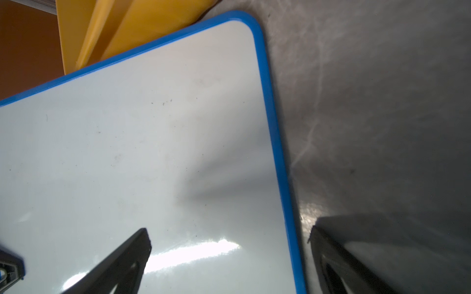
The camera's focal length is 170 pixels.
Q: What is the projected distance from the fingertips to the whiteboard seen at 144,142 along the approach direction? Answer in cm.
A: 5.8 cm
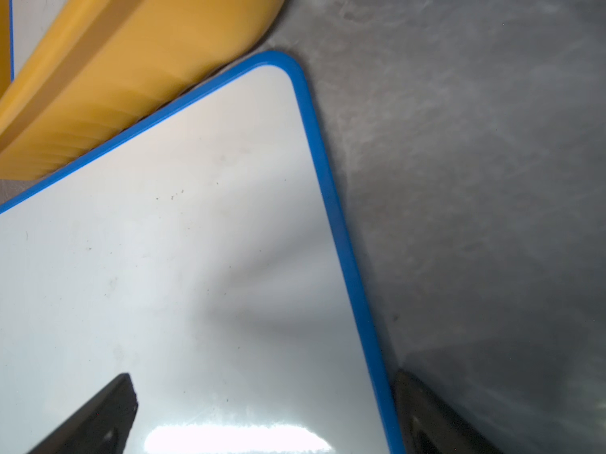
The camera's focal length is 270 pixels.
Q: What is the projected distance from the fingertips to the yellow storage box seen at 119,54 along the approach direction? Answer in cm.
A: 6.4 cm
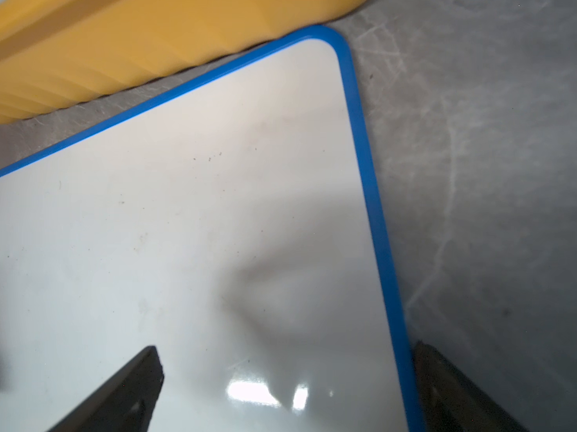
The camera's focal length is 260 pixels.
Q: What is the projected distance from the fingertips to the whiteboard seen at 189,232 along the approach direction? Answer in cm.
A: 5.7 cm
